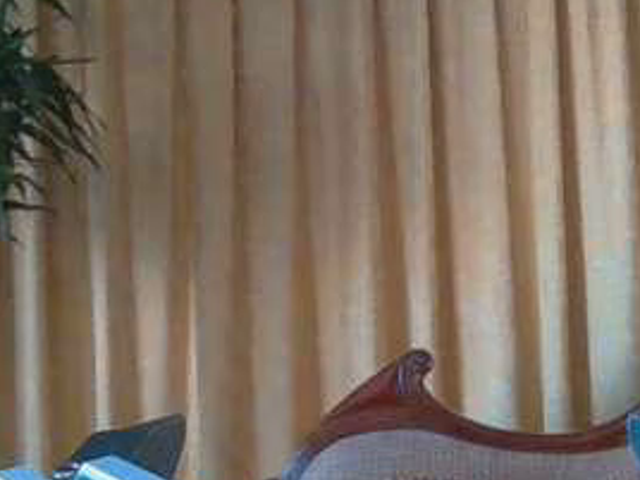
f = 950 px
* **the spot at x=502, y=376 z-depth (feet):** 8.1
* **est. distance the spot at x=342, y=37 to the spot at x=502, y=376 (feet):** 3.3
* **camera range to the spot at x=101, y=385 (feet):** 8.5
* **measured distance the spot at x=151, y=161 to the spot at x=101, y=385 (feet):** 2.0
* **real distance the spot at x=481, y=218 to the spot at x=201, y=108 (feet):** 2.7
